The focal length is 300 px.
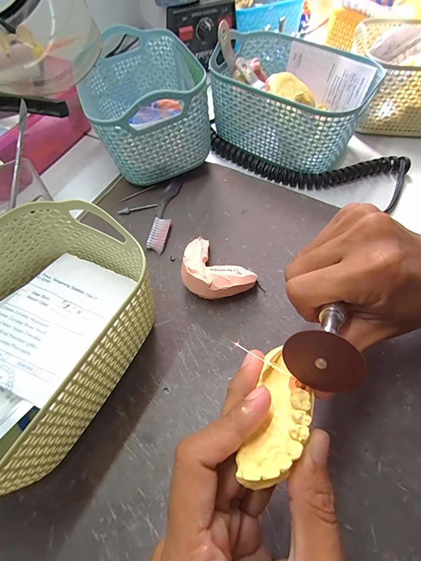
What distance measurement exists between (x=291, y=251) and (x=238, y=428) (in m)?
0.198

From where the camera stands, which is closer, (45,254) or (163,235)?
(45,254)

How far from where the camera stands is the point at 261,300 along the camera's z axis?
0.262 meters

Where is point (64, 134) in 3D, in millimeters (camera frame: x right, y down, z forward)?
(-176, -176, 356)

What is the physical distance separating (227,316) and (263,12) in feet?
1.544

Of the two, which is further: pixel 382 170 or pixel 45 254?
pixel 382 170

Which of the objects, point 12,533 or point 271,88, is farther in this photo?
point 271,88

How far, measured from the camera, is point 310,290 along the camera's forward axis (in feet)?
0.527

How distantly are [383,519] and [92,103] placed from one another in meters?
0.471

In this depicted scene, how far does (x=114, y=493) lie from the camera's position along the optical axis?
19.2 centimetres

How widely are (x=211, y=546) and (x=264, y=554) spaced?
60 mm

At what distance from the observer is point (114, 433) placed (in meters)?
0.209

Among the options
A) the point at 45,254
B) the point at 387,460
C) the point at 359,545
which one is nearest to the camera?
the point at 359,545

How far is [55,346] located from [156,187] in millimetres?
205

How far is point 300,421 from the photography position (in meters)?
0.131

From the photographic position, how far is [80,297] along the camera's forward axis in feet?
0.736

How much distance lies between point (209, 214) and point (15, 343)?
8.11 inches

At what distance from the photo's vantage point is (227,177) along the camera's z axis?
34.0 cm

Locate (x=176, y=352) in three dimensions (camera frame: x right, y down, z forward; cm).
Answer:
(-2.7, 5.8, 23.9)

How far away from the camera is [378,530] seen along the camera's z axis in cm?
18.2

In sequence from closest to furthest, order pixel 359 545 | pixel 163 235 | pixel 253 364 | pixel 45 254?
pixel 253 364 < pixel 359 545 < pixel 45 254 < pixel 163 235

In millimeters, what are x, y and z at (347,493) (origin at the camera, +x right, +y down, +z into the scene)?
(89, 138, 192)

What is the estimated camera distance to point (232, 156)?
0.351 m
